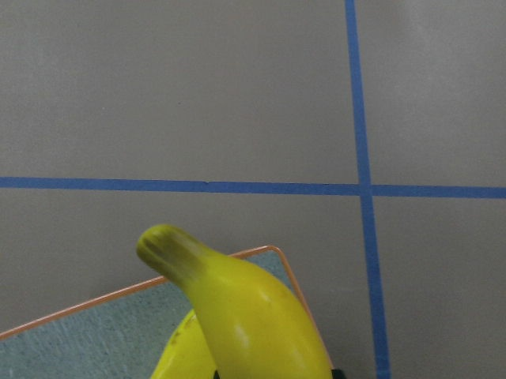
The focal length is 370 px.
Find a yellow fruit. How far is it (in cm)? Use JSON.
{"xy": [261, 333], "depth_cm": 13.0}
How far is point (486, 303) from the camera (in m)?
0.28
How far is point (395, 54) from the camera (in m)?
0.35
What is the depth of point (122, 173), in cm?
32.0
